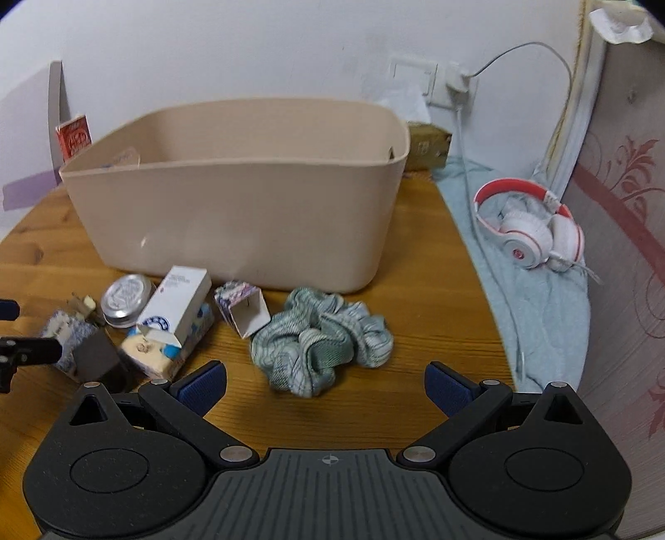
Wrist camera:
Q1. What depth does the camera see the green striped scrunchie at (x=321, y=342) at (mm)?
A1. 167

Q2. Which sits closer to the camera, the white carton at (x=177, y=304) or the light blue cloth at (x=540, y=316), in this frame?
A2. white carton

Q3. how about the round silver tin at (x=124, y=301), is it farther than 100 mm from the camera
A3. Yes

Q4. So which is further, the spot at pixel (x=156, y=295) or the black box at (x=98, y=359)?
A4. spot at pixel (x=156, y=295)

Q5. Depth estimate for the small patterned open box at (x=245, y=309), please. In mm, please.
A5. 203

Q6. What distance separates the spot at pixel (x=199, y=226) from the camera (mm)?
A6. 196

Q7. Let me check the distance from the black box at (x=98, y=359) to the green striped scrunchie at (x=321, y=342). In mm, please.
A7. 150

Q8. The beige plastic bin at (x=241, y=215) — depth (mm)?
A8. 187

